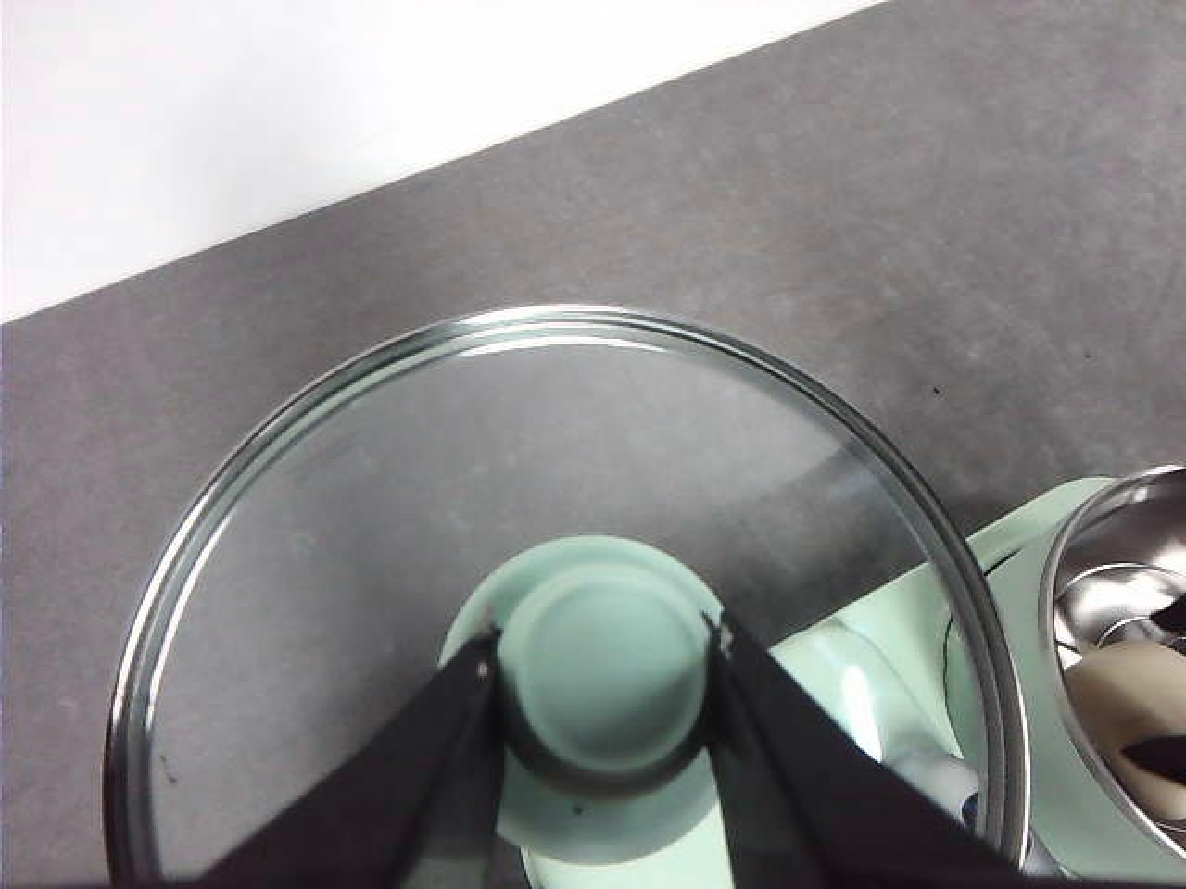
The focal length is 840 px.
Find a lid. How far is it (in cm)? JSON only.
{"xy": [686, 476], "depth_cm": 47.4}
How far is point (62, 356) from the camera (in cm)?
48.1
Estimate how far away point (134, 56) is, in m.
0.391
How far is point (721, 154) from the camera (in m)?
0.576
